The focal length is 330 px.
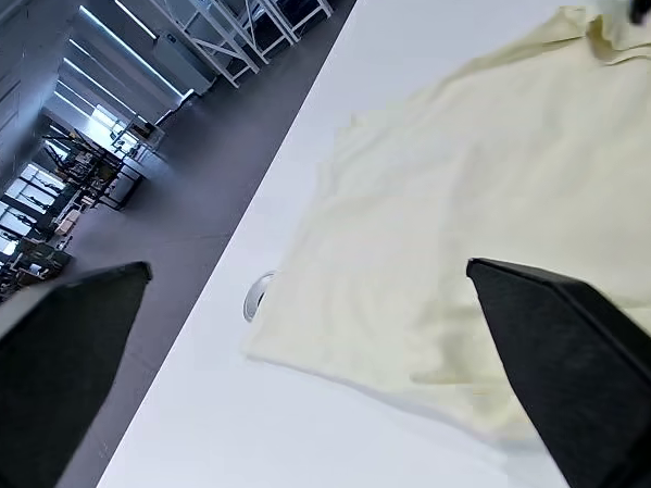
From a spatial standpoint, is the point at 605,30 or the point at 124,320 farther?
the point at 605,30

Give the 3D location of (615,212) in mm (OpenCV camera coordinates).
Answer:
(159, -17, 179)

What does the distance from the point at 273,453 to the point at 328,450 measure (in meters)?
0.055

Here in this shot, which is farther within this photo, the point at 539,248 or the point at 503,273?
the point at 539,248

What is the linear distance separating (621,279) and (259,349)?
291mm

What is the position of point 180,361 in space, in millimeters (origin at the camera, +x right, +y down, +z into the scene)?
(-193, 158, 437)

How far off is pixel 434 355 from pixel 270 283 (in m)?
0.239

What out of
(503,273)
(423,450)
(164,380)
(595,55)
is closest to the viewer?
(503,273)

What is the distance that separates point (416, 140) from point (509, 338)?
321 mm

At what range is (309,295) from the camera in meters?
0.333

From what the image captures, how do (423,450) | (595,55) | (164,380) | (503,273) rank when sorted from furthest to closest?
1. (164,380)
2. (595,55)
3. (423,450)
4. (503,273)

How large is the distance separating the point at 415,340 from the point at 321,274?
142 millimetres

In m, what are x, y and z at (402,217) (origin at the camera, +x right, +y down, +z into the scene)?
(0.071, -0.024, 0.304)

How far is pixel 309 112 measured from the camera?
2.267ft

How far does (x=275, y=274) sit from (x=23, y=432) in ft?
1.150

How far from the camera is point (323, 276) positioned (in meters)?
0.335

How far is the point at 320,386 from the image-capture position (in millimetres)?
252

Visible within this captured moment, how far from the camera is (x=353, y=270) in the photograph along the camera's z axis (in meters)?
0.308

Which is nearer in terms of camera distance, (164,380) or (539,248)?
(539,248)

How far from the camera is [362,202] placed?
14.46 inches

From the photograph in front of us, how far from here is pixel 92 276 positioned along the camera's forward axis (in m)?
0.076

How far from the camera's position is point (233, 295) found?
0.445 meters

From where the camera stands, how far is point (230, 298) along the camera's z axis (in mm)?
445
